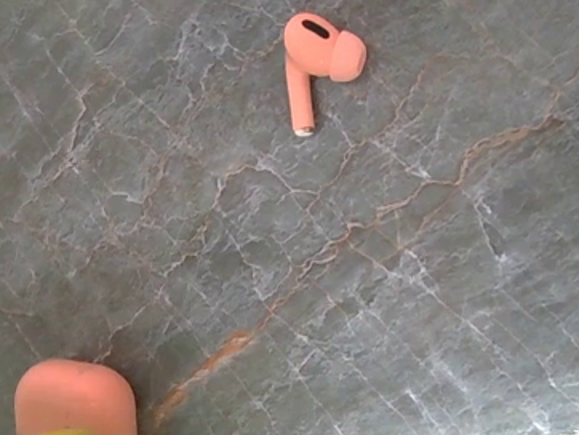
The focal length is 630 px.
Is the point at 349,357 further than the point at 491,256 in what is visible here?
Yes

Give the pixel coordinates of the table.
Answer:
[464, 327]

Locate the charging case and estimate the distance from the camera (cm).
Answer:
[72, 407], 21.1 cm

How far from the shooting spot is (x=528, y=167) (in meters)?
0.16

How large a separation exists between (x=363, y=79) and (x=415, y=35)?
1.8 centimetres

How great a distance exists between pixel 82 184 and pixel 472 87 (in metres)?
0.13

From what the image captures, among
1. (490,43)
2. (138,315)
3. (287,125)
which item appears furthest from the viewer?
(138,315)

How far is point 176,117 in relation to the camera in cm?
20.0

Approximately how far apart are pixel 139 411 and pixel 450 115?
5.75 inches

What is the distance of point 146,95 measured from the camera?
20.4 centimetres

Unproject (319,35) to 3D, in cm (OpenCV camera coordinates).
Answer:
(0.8, -4.7, 16.3)

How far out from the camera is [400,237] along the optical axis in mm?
173

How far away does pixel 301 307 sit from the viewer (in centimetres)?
19.0

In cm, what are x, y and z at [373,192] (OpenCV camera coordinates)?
(2.4, -0.7, 17.5)

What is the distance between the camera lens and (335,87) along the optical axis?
176 mm

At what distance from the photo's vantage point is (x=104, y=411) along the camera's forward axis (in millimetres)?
208

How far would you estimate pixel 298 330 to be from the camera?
0.627 ft

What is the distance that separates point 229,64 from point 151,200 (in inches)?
2.04

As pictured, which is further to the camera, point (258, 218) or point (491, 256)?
point (258, 218)
